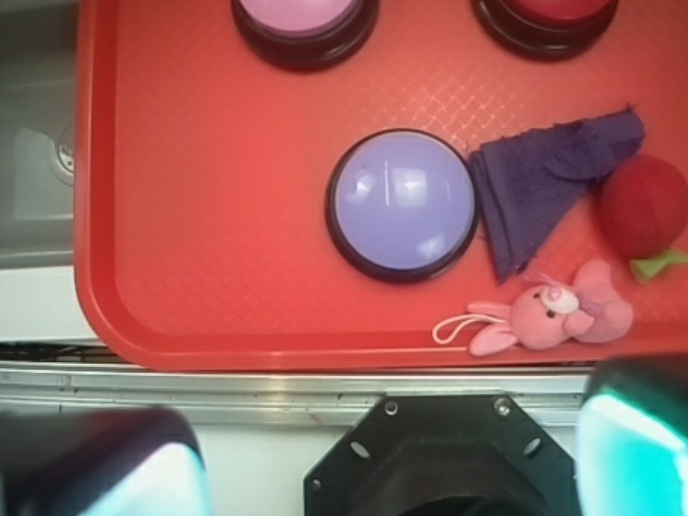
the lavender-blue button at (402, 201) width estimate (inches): 3
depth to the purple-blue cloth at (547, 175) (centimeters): 28
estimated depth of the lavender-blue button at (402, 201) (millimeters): 264
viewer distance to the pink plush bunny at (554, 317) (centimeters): 26
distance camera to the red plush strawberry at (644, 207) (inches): 10
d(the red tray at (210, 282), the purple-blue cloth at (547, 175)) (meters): 0.20
